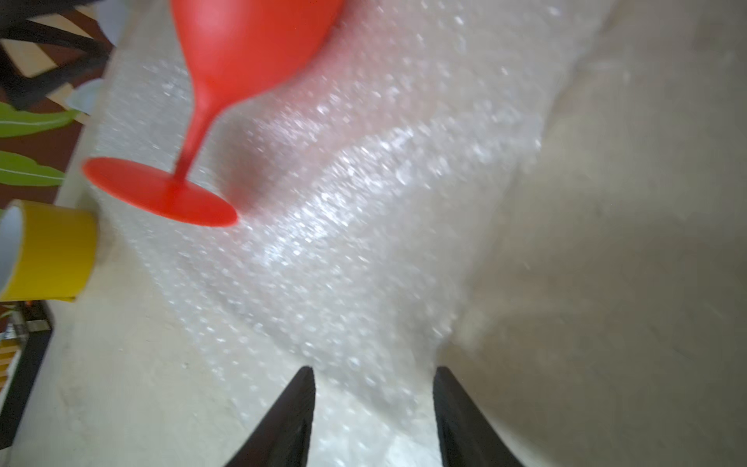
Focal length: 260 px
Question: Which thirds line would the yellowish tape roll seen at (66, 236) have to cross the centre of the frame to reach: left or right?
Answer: right

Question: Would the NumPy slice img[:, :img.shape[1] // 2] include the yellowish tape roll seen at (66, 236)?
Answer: yes

